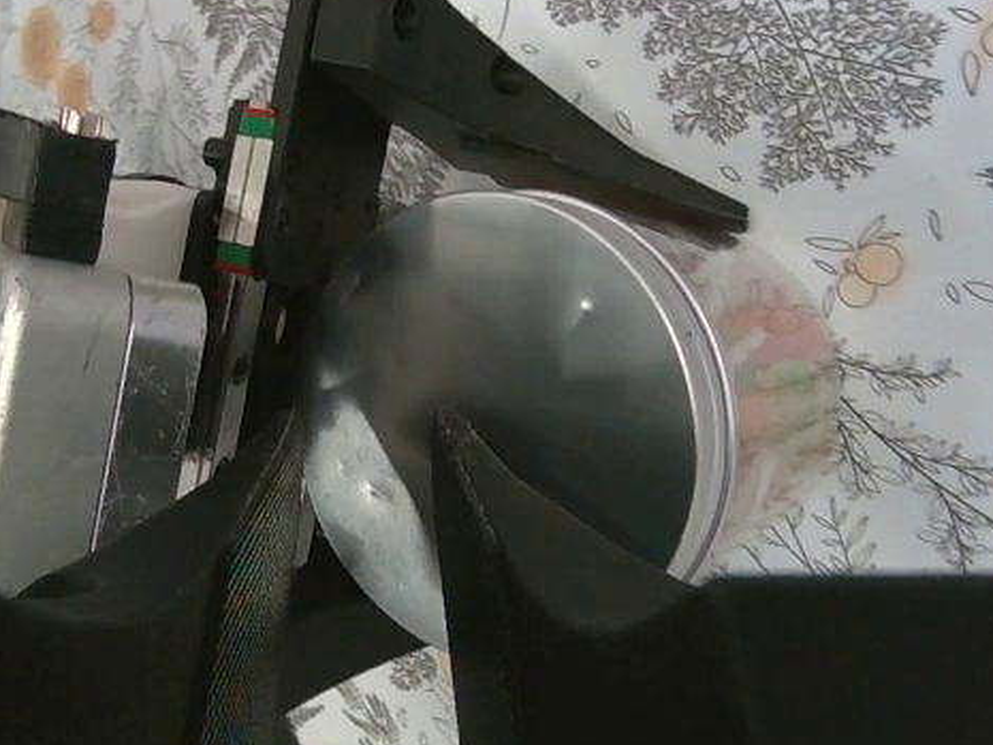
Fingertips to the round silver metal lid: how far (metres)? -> ~0.031 meters.
